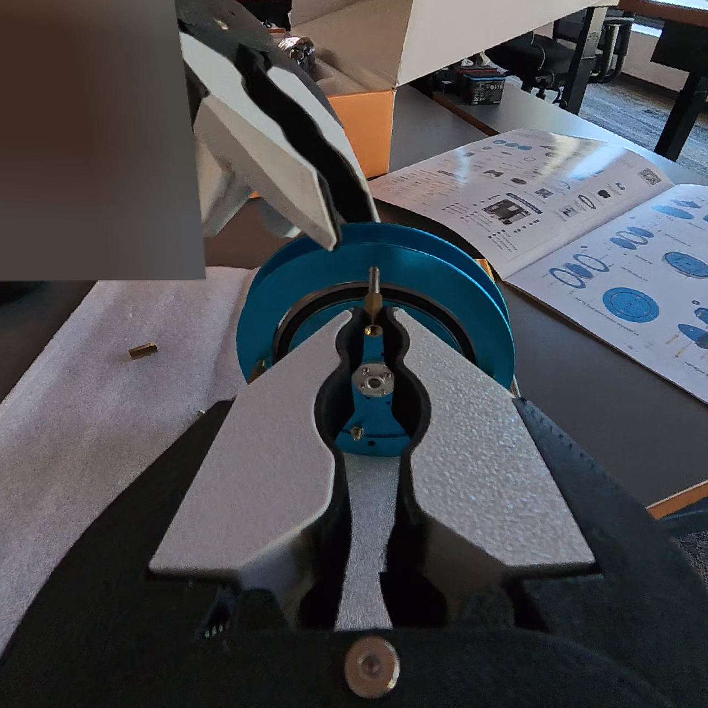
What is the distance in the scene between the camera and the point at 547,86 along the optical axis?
6.514 feet

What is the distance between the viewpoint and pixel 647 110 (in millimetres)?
2917

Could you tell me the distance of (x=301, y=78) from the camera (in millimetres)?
219

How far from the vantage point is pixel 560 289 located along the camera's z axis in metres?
0.342

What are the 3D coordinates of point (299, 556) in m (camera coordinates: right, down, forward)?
(-0.008, 0.031, 0.069)

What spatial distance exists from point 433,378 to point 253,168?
0.105 metres

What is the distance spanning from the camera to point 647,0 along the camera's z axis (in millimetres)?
1142

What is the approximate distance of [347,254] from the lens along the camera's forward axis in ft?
0.543

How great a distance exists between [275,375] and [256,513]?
3.8 centimetres

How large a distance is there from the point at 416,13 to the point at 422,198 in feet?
0.528

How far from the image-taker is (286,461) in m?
0.082

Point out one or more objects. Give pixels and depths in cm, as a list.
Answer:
- loose brass standoff (142, 350): 28.8 cm
- open booklet (686, 280): 34.4 cm
- blue assembly (424, 274): 16.4 cm

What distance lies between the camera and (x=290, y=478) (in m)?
0.079

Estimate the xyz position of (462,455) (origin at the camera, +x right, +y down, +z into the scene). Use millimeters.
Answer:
(20, 19, 81)
